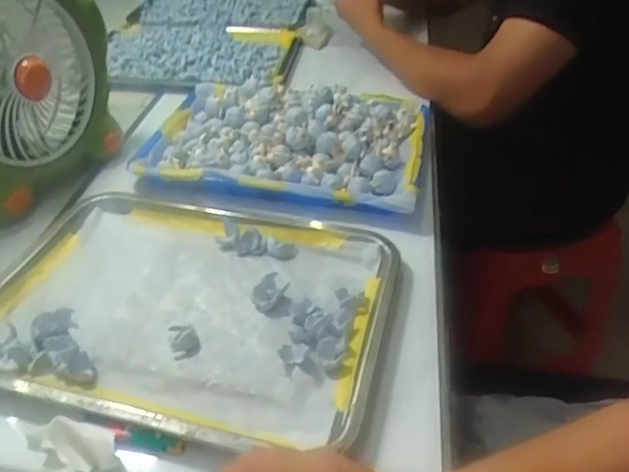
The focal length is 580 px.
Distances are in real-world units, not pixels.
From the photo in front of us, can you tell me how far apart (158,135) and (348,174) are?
23.6 cm

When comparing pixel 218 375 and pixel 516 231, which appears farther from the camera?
pixel 516 231

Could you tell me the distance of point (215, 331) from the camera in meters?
0.483

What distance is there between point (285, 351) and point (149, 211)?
0.247m

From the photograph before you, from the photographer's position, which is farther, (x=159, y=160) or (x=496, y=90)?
(x=496, y=90)

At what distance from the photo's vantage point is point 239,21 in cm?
108.1

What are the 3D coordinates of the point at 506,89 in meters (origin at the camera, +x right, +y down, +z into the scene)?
(0.271, -0.206, 0.835)

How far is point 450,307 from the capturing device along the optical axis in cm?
116.9

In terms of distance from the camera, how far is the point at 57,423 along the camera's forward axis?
40.0cm

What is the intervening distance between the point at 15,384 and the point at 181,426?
14.1 centimetres

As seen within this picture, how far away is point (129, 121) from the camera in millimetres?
850

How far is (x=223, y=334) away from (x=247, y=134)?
305mm

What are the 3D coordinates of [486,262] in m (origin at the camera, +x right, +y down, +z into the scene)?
(0.319, 0.049, 1.098)

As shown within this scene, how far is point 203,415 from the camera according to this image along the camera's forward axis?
422mm

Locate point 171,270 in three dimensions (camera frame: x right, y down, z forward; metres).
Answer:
(-0.137, 0.033, 0.553)

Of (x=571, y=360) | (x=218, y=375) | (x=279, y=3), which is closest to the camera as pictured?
(x=218, y=375)

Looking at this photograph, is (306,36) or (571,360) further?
(571,360)

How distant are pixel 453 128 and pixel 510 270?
16.90 inches

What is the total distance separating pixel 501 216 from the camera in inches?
40.50

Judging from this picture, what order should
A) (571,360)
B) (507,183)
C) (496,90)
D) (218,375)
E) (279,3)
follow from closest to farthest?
1. (218,375)
2. (496,90)
3. (507,183)
4. (279,3)
5. (571,360)

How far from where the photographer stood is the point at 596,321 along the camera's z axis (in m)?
1.463

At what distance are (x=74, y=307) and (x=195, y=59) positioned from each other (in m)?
0.533

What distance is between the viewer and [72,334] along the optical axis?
0.482 metres
